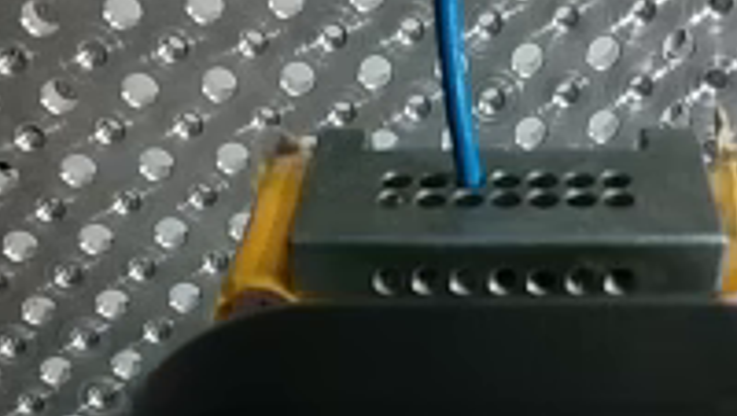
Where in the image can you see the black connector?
(503,211)

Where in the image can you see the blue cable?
[451,16]

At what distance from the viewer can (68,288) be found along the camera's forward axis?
314 millimetres

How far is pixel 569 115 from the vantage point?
0.970 feet

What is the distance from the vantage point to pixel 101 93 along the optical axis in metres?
0.293

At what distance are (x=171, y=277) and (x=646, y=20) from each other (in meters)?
0.147

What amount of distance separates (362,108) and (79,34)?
0.237ft

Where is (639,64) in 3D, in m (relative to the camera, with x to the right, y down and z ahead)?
(0.071, -0.038, 0.291)

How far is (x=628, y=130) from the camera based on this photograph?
0.977ft

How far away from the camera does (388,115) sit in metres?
0.295

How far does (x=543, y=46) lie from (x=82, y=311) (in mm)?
146

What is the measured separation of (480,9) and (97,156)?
10.7 centimetres

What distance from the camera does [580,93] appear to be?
0.293 metres

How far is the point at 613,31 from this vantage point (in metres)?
0.287

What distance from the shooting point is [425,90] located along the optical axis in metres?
0.292

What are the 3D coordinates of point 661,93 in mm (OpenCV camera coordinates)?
(78, -31, 293)
